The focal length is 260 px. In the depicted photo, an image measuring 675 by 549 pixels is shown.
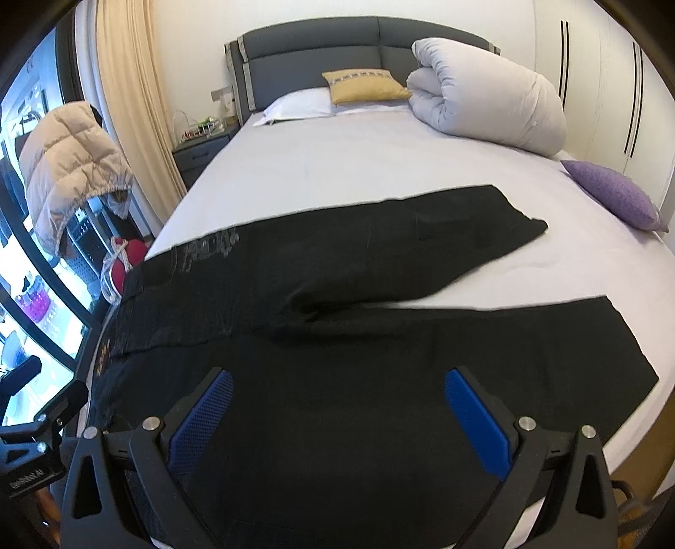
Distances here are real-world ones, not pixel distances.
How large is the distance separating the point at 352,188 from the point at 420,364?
0.369 m

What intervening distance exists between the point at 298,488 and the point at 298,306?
0.542ft

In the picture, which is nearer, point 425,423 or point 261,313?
point 425,423

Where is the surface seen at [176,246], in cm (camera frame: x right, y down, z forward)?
(-25.3, -7.0, 34.7)

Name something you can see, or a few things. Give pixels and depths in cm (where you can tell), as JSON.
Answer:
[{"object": "white pillow", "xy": [300, 106], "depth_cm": 102.0}, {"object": "beige puffer jacket", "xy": [68, 165]}, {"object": "bed", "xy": [359, 169], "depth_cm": 52.4}, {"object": "yellow cushion", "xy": [363, 87], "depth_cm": 94.3}, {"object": "red bag", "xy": [131, 258]}, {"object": "rolled white duvet", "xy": [485, 101], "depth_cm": 55.2}]

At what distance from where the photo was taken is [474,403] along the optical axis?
8.1cm

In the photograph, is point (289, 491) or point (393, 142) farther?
point (393, 142)

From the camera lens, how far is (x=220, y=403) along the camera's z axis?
95 mm

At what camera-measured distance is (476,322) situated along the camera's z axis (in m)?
0.231

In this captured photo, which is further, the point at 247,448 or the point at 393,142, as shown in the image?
the point at 393,142

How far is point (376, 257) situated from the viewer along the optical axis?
0.296 metres

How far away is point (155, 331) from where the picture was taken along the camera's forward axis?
0.243m

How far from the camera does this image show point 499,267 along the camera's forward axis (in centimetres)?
28.9

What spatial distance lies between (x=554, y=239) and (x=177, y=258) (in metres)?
0.622

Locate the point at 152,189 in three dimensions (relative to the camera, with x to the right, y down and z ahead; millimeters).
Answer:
(-1165, -642, 1230)

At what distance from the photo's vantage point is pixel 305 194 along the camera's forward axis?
467mm

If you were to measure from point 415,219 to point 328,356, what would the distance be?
0.788 feet

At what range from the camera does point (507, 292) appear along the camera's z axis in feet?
0.860
